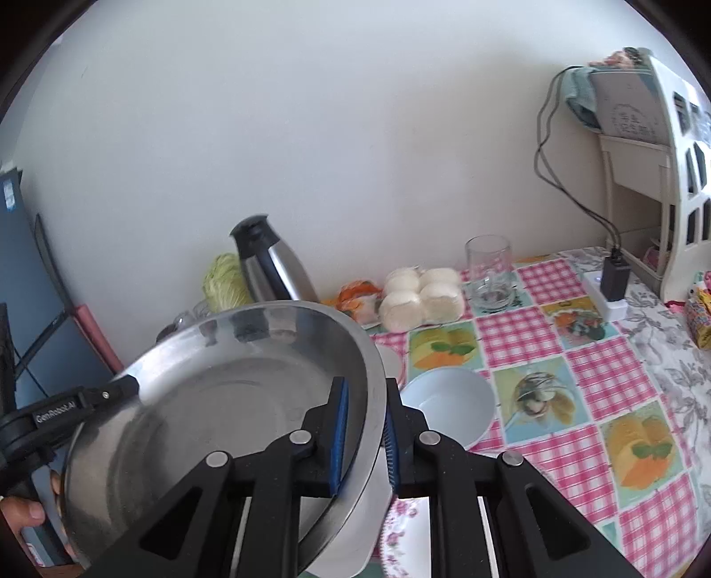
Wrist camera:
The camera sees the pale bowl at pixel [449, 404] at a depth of 12.0 inches.
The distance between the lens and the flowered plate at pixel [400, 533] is 8.0 inches.
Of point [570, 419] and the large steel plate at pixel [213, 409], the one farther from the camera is point [570, 419].
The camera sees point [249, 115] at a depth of 18.6 inches.
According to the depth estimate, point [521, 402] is 11.5 inches from the camera.
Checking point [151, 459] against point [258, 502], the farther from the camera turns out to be point [151, 459].
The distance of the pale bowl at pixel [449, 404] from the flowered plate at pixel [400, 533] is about 6.4 inches.
